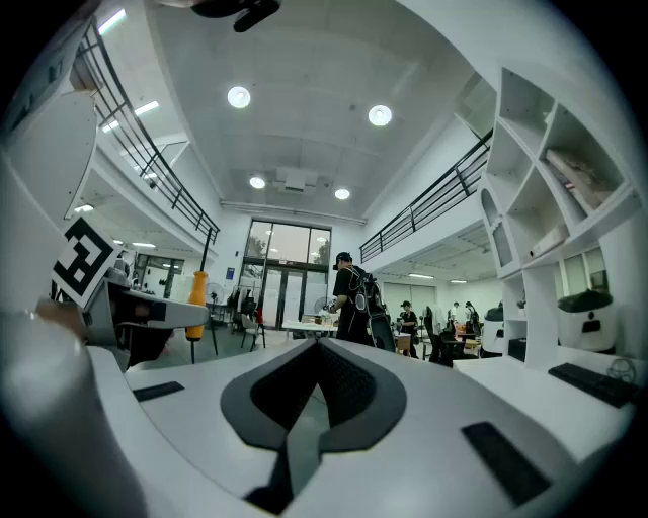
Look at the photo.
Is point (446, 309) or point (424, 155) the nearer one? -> Point (424, 155)
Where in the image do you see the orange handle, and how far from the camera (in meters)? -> (197, 299), 0.17 m
